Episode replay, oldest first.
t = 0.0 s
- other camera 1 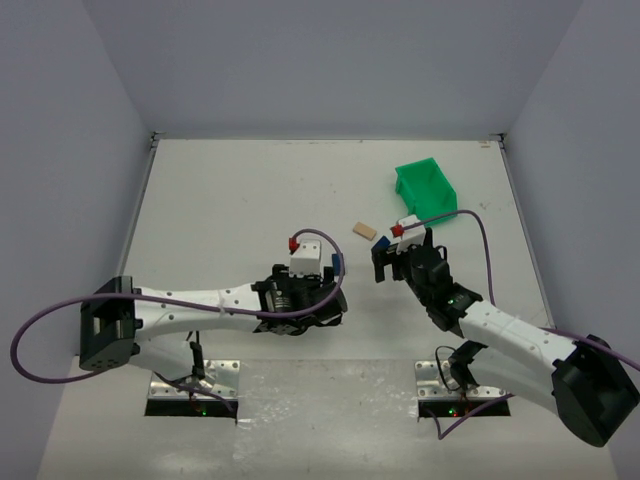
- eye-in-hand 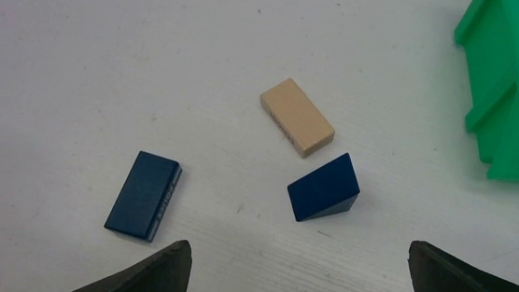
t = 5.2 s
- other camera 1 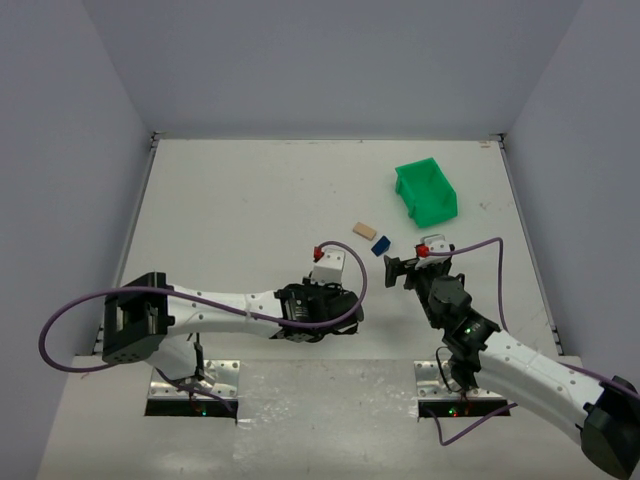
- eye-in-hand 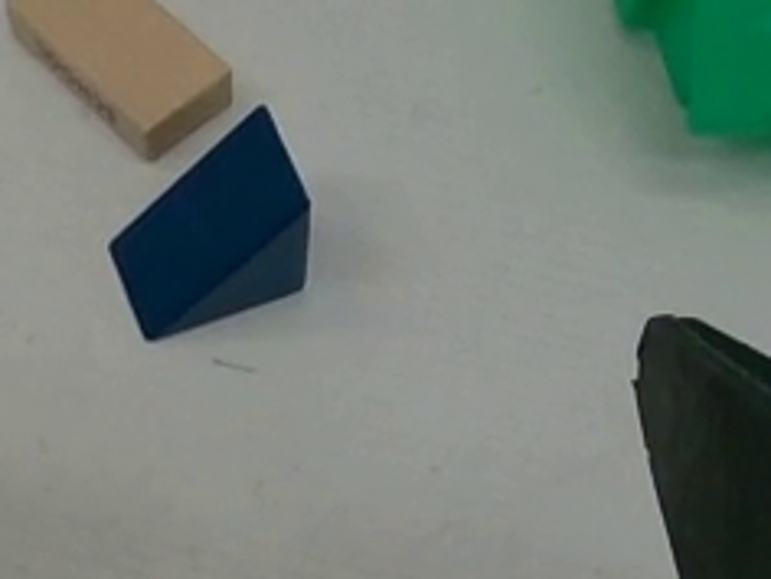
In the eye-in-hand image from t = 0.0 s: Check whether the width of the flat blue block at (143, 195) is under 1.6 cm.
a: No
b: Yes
a: No
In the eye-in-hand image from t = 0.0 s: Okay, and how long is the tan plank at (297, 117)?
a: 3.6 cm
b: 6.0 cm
b: 6.0 cm
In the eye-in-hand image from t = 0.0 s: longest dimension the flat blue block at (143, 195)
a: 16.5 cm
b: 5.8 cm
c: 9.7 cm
b: 5.8 cm
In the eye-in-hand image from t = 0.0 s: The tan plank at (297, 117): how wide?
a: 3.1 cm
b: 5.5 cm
a: 3.1 cm
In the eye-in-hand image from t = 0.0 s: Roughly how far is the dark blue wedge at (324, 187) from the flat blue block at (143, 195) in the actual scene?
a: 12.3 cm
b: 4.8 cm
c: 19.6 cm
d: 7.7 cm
a: 12.3 cm
